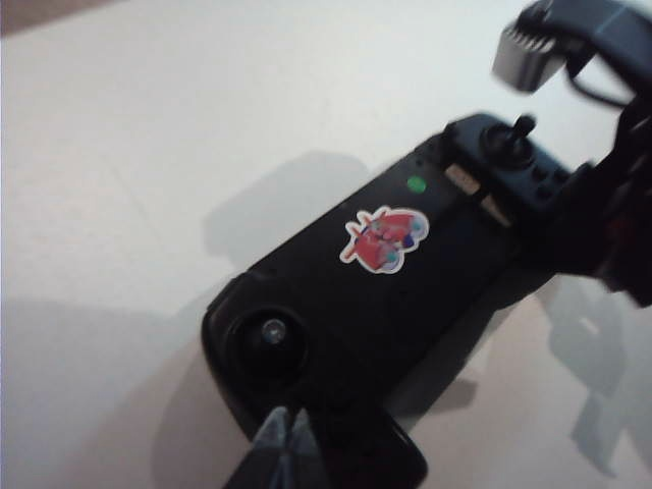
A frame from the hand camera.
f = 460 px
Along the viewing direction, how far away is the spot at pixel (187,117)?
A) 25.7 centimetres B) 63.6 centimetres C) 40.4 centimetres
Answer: A
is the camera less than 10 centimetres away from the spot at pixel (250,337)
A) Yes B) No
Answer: B
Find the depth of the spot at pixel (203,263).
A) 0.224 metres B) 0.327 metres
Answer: A
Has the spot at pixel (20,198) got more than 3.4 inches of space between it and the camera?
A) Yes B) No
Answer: A
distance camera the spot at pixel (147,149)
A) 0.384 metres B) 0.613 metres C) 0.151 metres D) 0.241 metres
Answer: D
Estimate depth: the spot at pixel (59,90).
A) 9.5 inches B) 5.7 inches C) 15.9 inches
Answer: A
